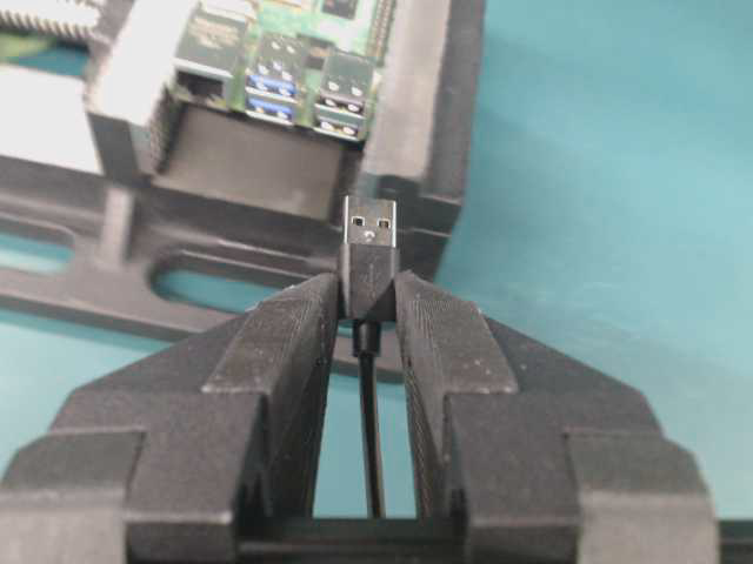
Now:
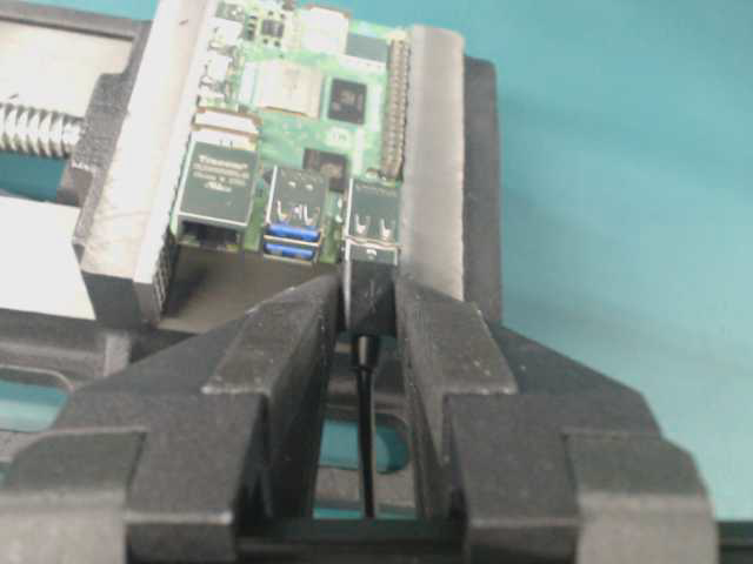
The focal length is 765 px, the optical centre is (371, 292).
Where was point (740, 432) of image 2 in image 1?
[697, 320]
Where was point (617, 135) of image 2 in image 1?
[600, 69]
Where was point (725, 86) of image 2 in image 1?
[709, 31]
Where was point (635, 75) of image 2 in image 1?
[623, 20]
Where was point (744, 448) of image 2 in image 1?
[700, 333]
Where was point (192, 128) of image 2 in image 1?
[192, 3]
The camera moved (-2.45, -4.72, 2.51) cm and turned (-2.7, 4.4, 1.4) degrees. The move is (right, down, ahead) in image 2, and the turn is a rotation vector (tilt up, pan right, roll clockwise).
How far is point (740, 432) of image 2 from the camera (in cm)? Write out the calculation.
Same point in image 1: (697, 320)
Lens distortion: small
Corrected for the turn = (697, 320) rotated by (2.7, -4.4, -1.4) degrees = (630, 277)
Parallax in y = 277 - 432 = -155 px
Pixels from centre = 277 - 292 = -15 px
Depth = (focal length · move down - pixels from centre · move ahead) / parallax = (765 · (-4.72) - (-15) · 2.51) / (-155) = (-3610.8 - (-37.65)) / (-155) = -3573.15 / (-155) = 23.1 cm
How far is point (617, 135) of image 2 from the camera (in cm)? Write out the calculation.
Same point in image 1: (600, 69)
Lens distortion: small
Corrected for the turn = (600, 69) rotated by (2.7, -4.4, -1.4) degrees = (534, 29)
Parallax in y = 29 - 135 = -106 px
Pixels from centre = 29 - 292 = -263 px
Depth = (focal length · move down - pixels from centre · move ahead) / parallax = (765 · (-4.72) - (-263) · 2.51) / (-106) = (-3610.8 - (-660.13)) / (-106) = -2950.67 / (-106) = 27.8 cm
